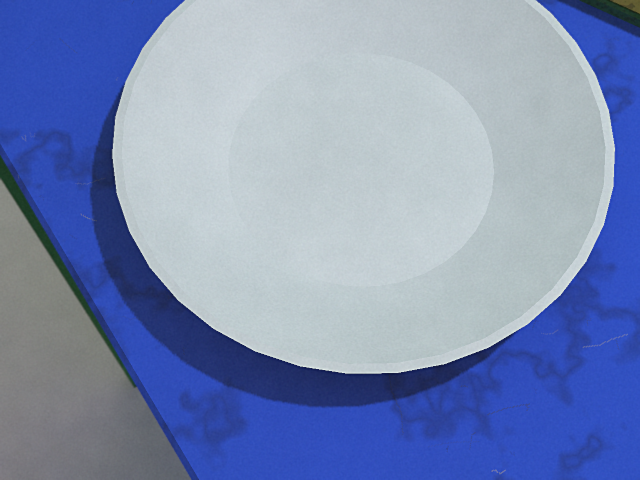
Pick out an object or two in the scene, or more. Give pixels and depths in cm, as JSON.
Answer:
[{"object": "plate", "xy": [364, 173], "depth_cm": 33.1}]

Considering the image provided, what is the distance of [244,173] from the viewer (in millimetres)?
331

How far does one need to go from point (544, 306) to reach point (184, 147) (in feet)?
0.425

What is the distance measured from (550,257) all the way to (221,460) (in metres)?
0.119

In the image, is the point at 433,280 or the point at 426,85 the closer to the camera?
the point at 433,280

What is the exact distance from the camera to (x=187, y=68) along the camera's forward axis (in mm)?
334

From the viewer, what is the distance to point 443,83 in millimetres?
346

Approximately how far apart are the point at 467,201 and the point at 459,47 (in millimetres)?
59

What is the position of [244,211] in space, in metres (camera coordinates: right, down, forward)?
(-0.025, -0.010, 0.325)

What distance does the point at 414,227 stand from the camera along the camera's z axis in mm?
323

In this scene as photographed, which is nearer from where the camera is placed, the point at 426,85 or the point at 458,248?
the point at 458,248

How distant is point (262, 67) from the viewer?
0.346 meters

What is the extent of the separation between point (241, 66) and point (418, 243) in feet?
0.296

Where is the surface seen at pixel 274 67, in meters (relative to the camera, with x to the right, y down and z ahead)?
(-0.016, -0.062, 0.347)

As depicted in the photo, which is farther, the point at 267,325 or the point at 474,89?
the point at 474,89

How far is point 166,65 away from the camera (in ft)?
1.082

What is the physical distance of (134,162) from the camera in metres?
0.312

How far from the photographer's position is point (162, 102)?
12.86 inches
